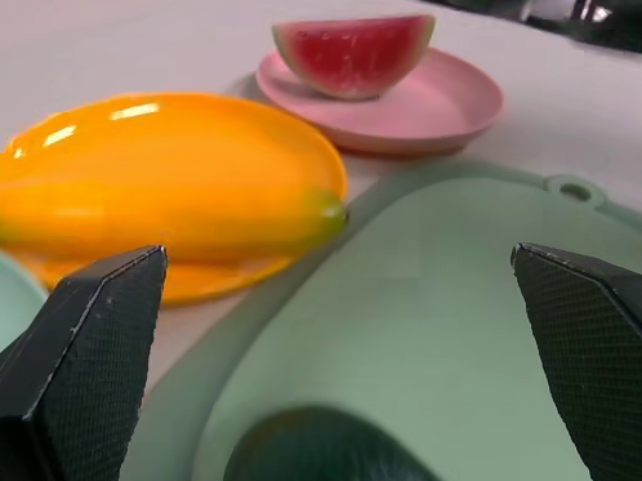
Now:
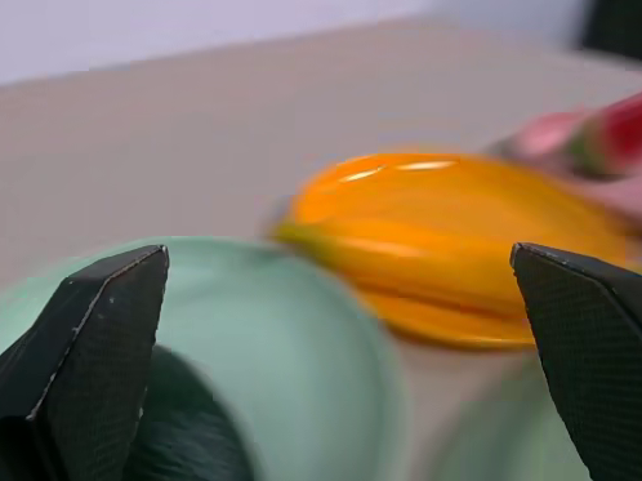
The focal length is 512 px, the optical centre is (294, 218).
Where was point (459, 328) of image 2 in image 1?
[172, 284]
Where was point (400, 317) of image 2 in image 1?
hidden
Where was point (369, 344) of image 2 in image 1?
hidden
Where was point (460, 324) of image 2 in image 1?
[174, 279]
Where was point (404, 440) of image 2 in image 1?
hidden
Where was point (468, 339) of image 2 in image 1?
[180, 294]
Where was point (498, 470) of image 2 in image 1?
[198, 428]
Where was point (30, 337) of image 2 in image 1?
on the gripper
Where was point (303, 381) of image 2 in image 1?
out of view
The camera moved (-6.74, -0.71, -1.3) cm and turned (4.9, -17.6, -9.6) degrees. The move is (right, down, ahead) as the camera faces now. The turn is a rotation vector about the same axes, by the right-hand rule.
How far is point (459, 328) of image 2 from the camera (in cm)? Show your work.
Match in image 1: (172, 284)
Lens distortion: small
With the camera's turn undone = (172, 284) rotated by (-4.9, 17.6, 9.6) degrees = (318, 319)
Disparity in x = 318 − 459 = -141 px
Pixels from centre = 318 − 294 = 24 px
Depth = (focal length × move right − pixels from centre × move ahead) ÷ disparity = (512 × (-6.74) − 24 × (-1.3)) ÷ (-141) = (-3450.88 − (-31.2)) ÷ (-141) = -3419.68 ÷ (-141) = 24.3 cm
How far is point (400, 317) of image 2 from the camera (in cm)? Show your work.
Match in image 1: hidden, so can't triangulate
Depth by eye ≈ 24.5 cm
